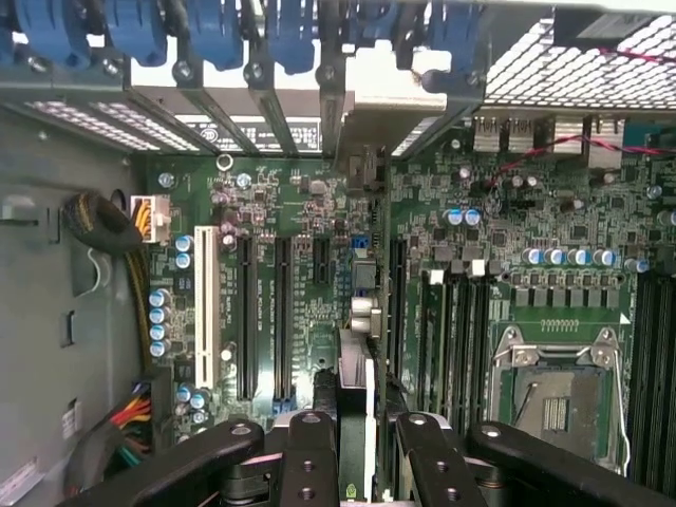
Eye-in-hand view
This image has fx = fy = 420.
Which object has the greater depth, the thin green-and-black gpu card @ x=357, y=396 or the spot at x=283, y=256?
spot at x=283, y=256
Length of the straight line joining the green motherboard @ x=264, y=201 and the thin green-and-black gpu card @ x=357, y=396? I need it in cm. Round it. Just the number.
13
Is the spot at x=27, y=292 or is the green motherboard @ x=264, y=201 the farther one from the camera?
green motherboard @ x=264, y=201
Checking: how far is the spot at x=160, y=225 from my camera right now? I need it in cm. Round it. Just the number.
21
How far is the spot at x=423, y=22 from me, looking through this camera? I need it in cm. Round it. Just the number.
11
